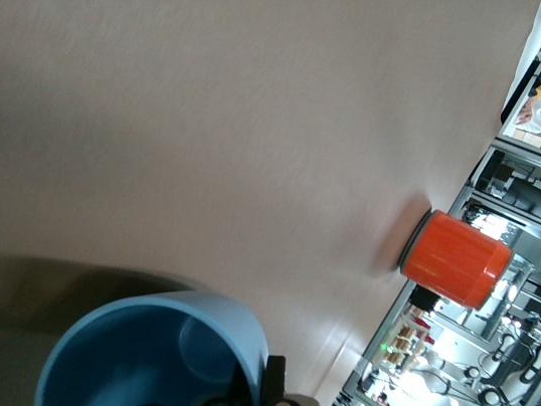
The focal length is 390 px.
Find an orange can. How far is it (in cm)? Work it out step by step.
Location: (448, 256)
Opposite edges: (437, 293), (472, 227)
Size in the image = sqrt((472 - 437)^2 + (293 - 227)^2) = 75 px
Real size ≈ 17.2 cm
Depth = focal length * real size / size in the image = 390 * 17.2 / 75 = 89.4 cm
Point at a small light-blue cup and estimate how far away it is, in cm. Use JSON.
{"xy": [167, 351], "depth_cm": 20.2}
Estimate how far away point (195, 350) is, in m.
0.216
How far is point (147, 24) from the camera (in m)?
0.123
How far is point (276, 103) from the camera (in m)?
0.202
